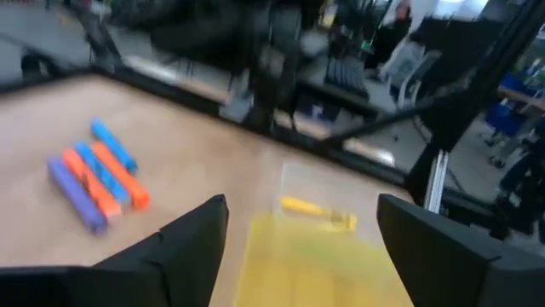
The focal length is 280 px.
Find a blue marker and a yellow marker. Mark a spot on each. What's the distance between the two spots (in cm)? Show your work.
Blue marker: pixel (100, 131), depth ≈ 40.6 cm
Yellow marker: pixel (294, 205), depth ≈ 43.0 cm
Offset across the image ≈ 30.9 cm
Depth offset = 43.0 - 40.6 = 2.4 cm
Distance = √(offset across the image² + depth offset²) = √(30.9² + 2.4²) = 31.0 cm
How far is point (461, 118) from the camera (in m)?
0.51
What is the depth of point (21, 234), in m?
0.26
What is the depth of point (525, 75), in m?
3.66
